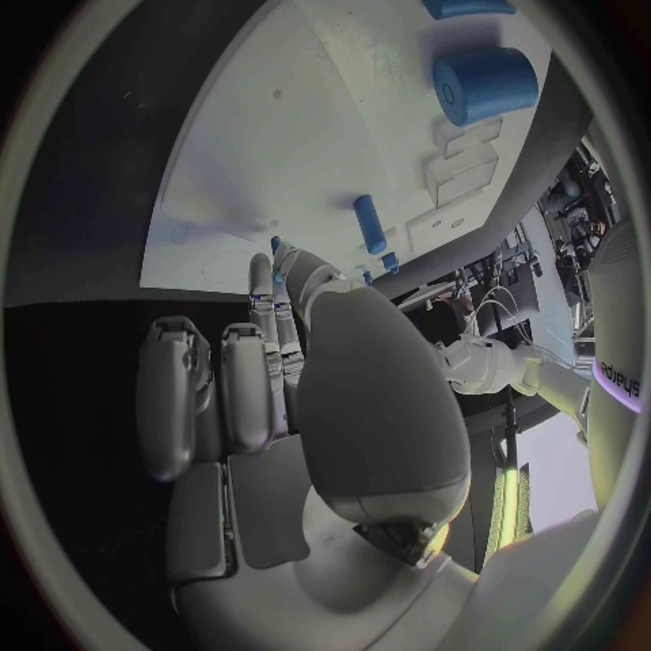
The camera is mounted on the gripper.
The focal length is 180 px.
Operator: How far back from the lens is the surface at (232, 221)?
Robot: 11.9 cm
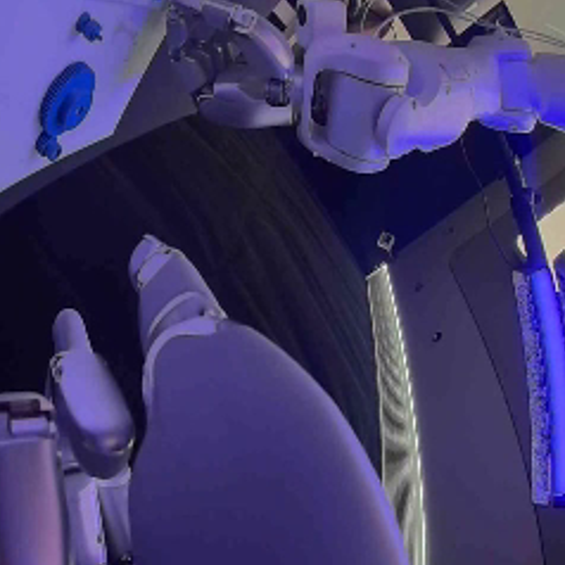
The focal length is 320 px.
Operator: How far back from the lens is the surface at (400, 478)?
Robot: 181.3 cm
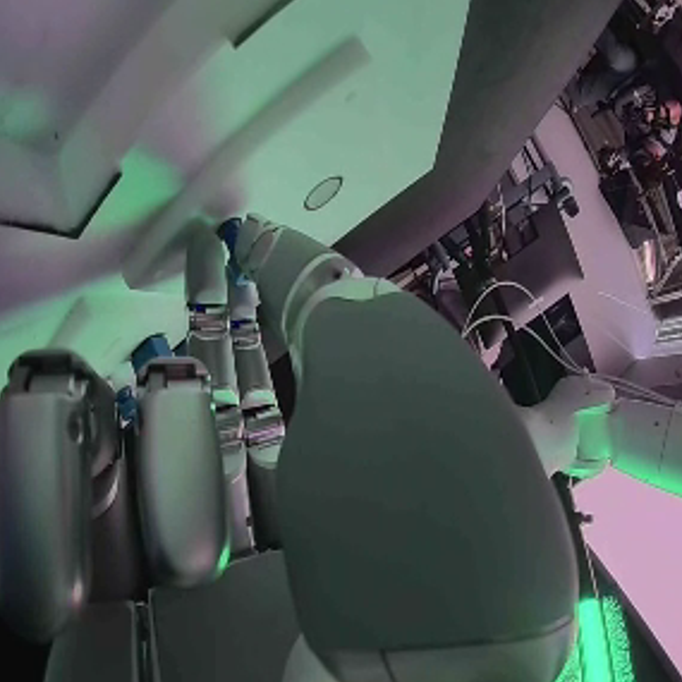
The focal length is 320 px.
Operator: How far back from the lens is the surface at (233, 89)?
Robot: 7.6 cm
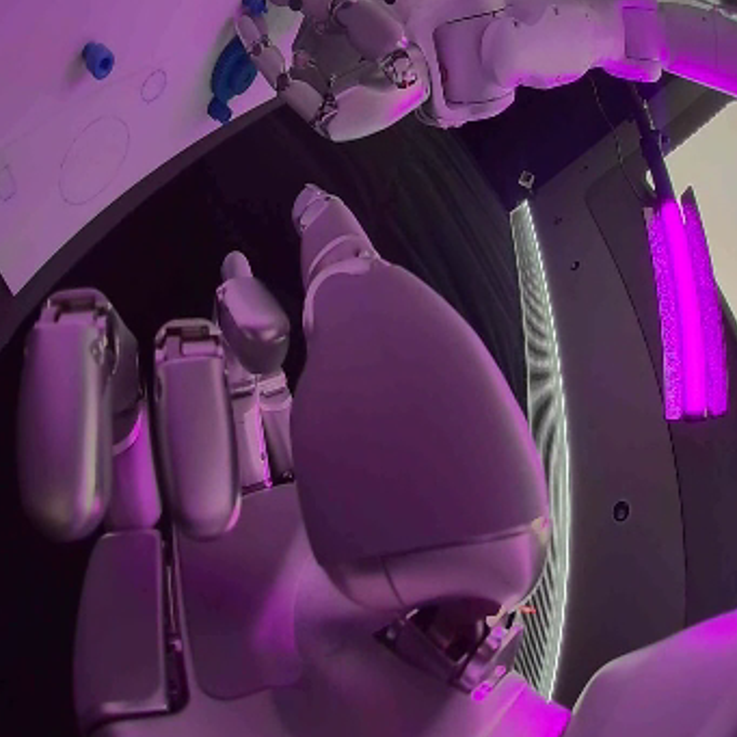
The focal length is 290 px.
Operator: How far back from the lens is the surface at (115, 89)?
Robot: 9.7 cm
